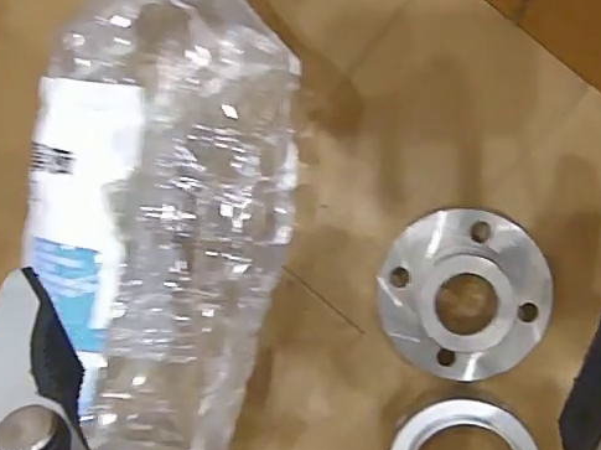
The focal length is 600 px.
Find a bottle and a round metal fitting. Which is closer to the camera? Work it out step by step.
Bottle: at (162, 179), depth ≈ 16.6 cm
Round metal fitting: at (482, 247), depth ≈ 19.9 cm
Compare the depths: 16.6 < 19.9
Closer: bottle
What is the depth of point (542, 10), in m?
0.175
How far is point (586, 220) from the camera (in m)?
0.204
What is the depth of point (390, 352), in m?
0.211
